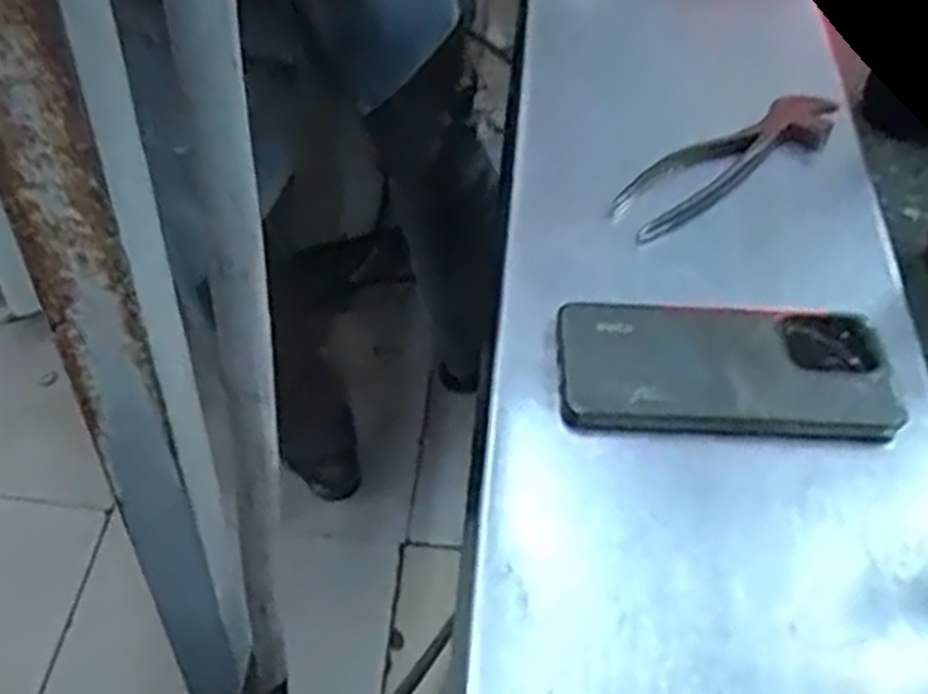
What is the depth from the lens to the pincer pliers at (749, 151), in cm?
61.4
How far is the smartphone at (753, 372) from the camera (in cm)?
49.7
